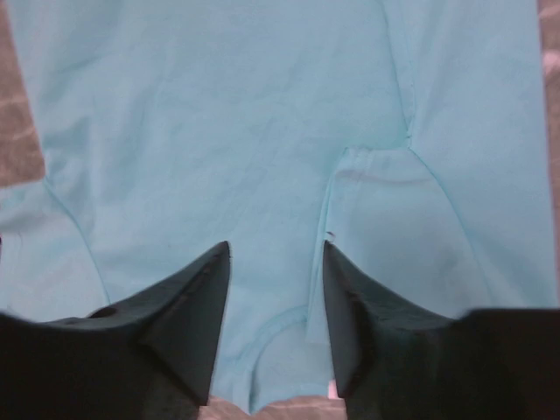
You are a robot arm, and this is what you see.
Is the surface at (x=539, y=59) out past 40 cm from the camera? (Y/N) N
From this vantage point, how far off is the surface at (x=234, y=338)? 29.3 cm, roughly.
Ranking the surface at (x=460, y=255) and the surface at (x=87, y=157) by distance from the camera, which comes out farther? The surface at (x=87, y=157) is further away.
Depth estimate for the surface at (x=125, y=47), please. 24.9 cm.
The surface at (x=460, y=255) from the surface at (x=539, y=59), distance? It comes to 12.9 cm.
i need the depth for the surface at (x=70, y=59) Around 26.0 cm.
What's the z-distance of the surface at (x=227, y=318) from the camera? Roughly 29.0 cm.
